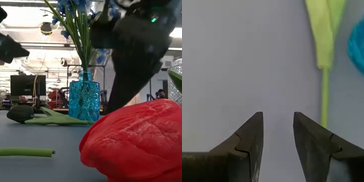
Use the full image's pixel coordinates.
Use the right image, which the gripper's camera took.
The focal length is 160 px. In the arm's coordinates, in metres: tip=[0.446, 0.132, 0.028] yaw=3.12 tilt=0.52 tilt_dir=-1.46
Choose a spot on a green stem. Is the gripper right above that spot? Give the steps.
Green stem: at (323, 103)
Where the gripper would land: (278, 118)
Gap right in the image ≈ 0.038 m
Gap up in the image ≈ 0.013 m
Image right, in the arm's axes = (cos(yaw), sin(yaw)) = (cos(3.12), sin(3.12)) = (-1.000, 0.022)
Image up, in the arm's axes = (-sin(yaw), cos(yaw)) = (-0.022, -1.000)
Move = gap right × image right + gap up × image up = 0.038 × (-1.000, 0.022) + 0.013 × (-0.022, -1.000) = (-0.038, -0.012) m
Goal = tip + move = (0.446, 0.132) + (-0.038, -0.012) = (0.408, 0.120) m
Length of the move = √((-0.038)² + (-0.012)²) = 0.040 m
Lined up (within 0.02 m)? 0.040 ≥ 0.02, so no
